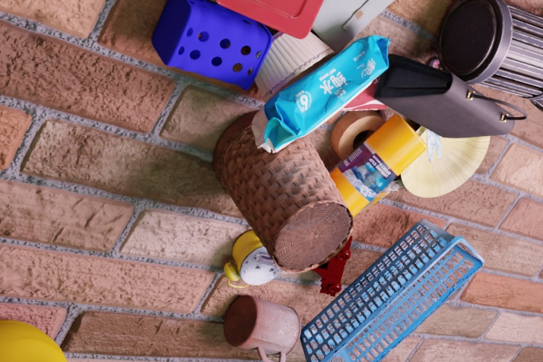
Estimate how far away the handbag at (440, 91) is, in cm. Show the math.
Endpoints: (384, 72), (507, 134)
Actual size ≈ 20.1 cm
Size in pixels = √((507 - 384)² + (134 - 72)²) = 138 px
Focal length ≈ 700 px
Distance from the camera = focal length × actual size / size in pixels = 700 × 20.1 / 138 = 102.0 cm
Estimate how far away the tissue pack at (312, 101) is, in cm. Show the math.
Endpoints: (254, 139), (388, 49)
Actual size ≈ 21.5 cm
Size in pixels = √((388 - 254)² + (139 - 49)²) = 161 px
Distance from the camera = focal length × actual size / size in pixels = 700 × 21.5 / 161 = 93.5 cm
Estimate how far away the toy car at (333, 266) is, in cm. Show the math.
Endpoints: (350, 235), (334, 296)
Actual size ≈ 10.8 cm
Size in pixels = √((350 - 334)² + (296 - 235)²) = 63 px
Distance from the camera = focal length × actual size / size in pixels = 700 × 10.8 / 63 = 120.0 cm
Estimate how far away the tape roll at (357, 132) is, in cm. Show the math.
Endpoints: (335, 153), (380, 112)
Actual size ≈ 9.9 cm
Size in pixels = √((380 - 335)² + (153 - 112)²) = 61 px
Distance from the camera = focal length × actual size / size in pixels = 700 × 9.9 / 61 = 113.6 cm
